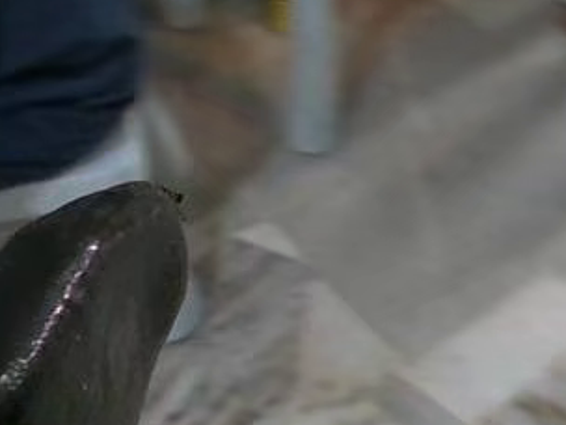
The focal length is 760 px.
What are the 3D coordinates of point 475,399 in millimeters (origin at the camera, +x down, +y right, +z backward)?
(227, 234, -911)

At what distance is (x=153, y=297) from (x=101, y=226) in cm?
1.9

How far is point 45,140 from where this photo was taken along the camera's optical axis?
0.71 metres

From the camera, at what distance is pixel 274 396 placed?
0.93 m

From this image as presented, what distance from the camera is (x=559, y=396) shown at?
2.971 feet

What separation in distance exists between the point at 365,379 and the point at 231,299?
8.33 inches

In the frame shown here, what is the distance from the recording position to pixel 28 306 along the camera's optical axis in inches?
2.79

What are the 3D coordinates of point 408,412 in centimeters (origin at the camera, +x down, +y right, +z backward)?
(23.9, 15.1, -90.8)

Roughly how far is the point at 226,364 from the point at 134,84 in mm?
382

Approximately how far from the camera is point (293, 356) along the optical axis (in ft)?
3.17

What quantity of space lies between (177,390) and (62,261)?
90.5 centimetres

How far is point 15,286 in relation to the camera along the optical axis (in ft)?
0.23

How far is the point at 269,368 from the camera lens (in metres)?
0.96

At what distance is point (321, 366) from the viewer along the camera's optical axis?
37.57 inches

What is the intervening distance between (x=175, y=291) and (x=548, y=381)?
0.91 m

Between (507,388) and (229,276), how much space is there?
394mm

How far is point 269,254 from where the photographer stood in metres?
1.08

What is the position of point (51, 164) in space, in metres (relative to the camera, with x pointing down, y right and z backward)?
(-0.045, -0.212, -0.736)
